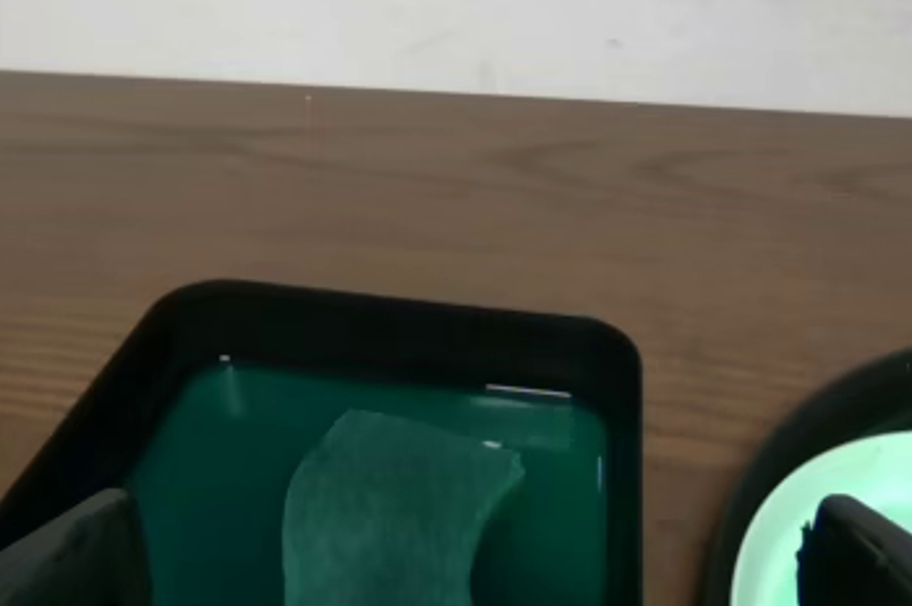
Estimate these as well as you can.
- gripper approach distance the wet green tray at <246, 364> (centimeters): 22.6
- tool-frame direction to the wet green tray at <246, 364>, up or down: down
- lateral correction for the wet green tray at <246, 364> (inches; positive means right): -3.8
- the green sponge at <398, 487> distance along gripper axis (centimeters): 13.7
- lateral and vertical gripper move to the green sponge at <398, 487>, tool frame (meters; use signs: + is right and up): [-0.024, -0.118]
